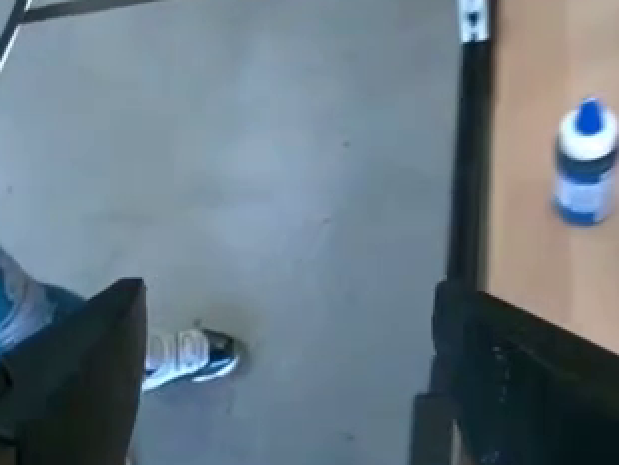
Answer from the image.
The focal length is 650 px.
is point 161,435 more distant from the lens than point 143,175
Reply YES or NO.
NO

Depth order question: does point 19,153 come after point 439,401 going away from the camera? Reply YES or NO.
YES

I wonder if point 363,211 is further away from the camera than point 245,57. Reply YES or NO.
NO

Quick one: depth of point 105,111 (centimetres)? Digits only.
187

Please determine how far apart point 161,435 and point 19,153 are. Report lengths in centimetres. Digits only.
103

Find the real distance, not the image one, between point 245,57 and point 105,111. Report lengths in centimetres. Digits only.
45

